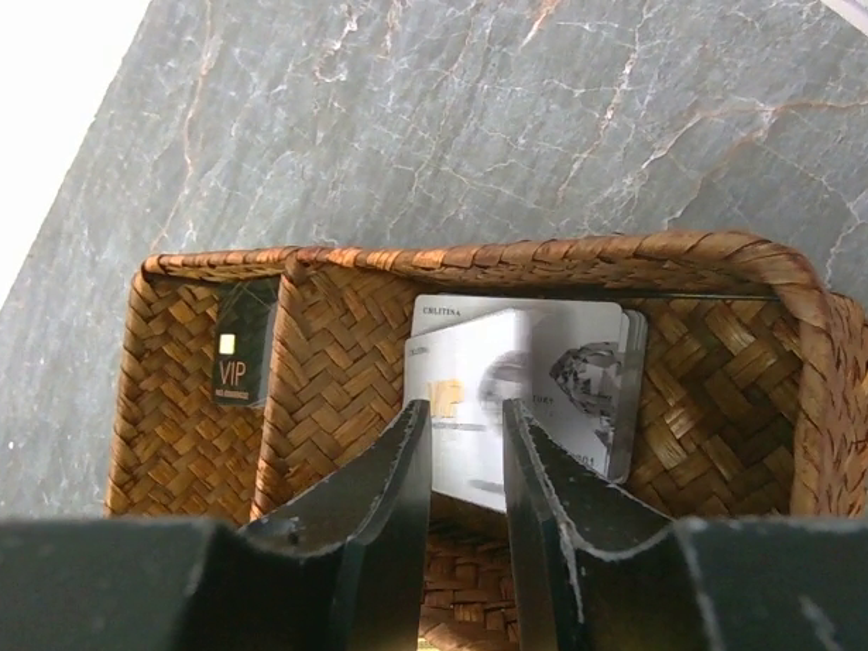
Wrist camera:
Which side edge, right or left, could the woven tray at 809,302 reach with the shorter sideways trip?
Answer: right
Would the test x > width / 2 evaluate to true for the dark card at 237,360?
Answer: no
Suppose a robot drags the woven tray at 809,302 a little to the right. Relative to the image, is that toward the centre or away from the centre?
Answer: away from the centre
